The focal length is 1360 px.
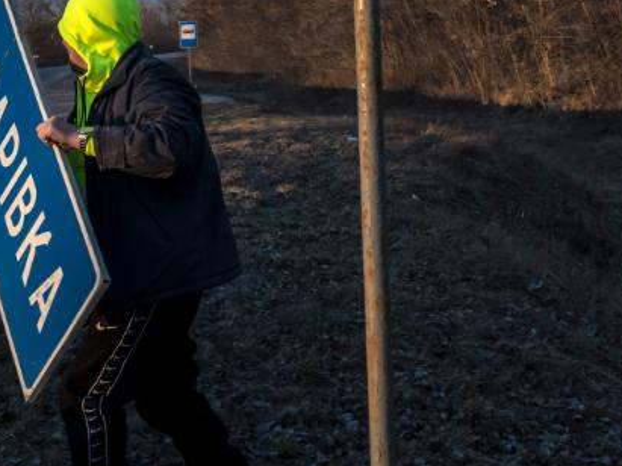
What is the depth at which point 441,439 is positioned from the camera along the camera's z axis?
18.9ft

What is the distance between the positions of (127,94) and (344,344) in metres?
3.27

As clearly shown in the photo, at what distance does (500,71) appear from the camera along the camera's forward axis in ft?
91.6

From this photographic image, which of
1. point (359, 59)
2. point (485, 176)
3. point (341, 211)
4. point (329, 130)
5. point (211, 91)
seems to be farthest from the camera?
point (211, 91)

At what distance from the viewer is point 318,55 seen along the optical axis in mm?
36109

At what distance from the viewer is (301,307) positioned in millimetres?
7726

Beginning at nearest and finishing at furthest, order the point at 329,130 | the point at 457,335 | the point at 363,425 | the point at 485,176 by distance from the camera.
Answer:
the point at 363,425, the point at 457,335, the point at 485,176, the point at 329,130

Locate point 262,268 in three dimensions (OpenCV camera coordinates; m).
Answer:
(-0.32, 0.23, 8.89)

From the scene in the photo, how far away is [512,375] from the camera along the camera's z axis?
673 cm

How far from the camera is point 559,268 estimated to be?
10.1m

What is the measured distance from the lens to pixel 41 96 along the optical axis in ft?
12.8

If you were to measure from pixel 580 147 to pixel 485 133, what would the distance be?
1.53 metres

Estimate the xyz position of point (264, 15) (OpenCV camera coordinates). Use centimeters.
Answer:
(-161, -739, 4625)

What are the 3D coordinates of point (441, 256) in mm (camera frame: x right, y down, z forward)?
(894, 162, 9416)

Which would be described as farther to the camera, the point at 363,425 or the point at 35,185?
the point at 363,425

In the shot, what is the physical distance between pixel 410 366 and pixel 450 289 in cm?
183

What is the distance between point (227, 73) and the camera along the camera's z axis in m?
56.8

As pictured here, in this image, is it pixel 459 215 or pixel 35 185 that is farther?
pixel 459 215

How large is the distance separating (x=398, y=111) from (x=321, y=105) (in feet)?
15.8

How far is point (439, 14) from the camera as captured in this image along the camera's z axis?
28.7 metres

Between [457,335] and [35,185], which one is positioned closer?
[35,185]

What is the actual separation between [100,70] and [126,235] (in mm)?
522

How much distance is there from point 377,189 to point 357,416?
272 cm
